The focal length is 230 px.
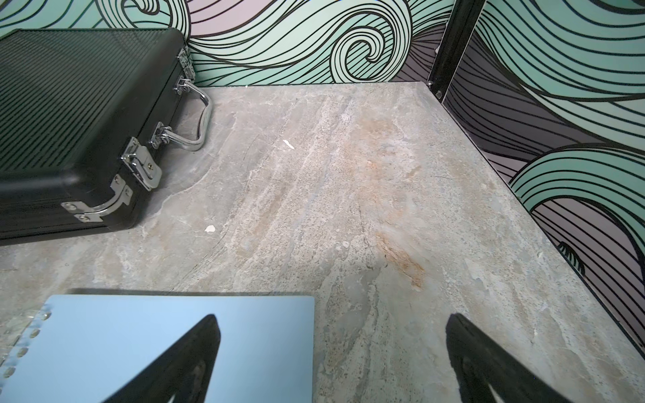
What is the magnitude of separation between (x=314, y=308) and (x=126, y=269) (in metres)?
0.15

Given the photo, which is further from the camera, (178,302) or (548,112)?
(548,112)

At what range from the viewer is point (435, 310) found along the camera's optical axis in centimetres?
17.7

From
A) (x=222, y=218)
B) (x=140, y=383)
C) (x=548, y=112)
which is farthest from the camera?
(x=548, y=112)

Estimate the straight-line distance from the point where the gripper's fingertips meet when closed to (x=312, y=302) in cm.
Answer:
7.9

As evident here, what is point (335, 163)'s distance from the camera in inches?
10.74

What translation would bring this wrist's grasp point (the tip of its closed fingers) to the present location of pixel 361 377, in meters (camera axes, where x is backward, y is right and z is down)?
(-0.052, 0.021, 0.058)

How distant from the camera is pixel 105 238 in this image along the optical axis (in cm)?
19.4

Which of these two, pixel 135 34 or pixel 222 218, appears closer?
pixel 222 218

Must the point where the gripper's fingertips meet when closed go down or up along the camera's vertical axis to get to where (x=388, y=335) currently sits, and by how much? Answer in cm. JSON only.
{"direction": "down", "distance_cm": 4.1}

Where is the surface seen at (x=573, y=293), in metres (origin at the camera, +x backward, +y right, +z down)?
(-0.195, 0.212, 0.076)

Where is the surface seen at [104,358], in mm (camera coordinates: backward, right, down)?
(-143, -141, 94)

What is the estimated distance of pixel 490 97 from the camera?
347mm

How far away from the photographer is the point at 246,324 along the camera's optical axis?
0.16 metres

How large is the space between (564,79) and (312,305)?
1.158 ft

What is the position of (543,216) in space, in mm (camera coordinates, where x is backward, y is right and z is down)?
(-283, 270, 20)

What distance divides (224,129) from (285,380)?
0.879 feet

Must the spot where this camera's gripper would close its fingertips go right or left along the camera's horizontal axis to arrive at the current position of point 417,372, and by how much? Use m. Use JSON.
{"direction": "right", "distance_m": 0.059}

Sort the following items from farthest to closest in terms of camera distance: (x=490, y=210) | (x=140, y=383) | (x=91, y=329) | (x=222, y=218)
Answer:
(x=490, y=210), (x=222, y=218), (x=91, y=329), (x=140, y=383)

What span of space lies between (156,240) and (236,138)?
14.2 cm

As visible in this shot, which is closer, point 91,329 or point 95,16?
point 91,329

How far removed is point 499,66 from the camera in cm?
33.0

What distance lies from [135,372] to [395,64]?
1.668 feet

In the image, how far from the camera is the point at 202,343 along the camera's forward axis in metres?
0.09

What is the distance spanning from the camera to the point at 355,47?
0.40 metres

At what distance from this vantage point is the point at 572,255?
25.6 centimetres

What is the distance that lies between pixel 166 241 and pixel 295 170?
13.7 centimetres
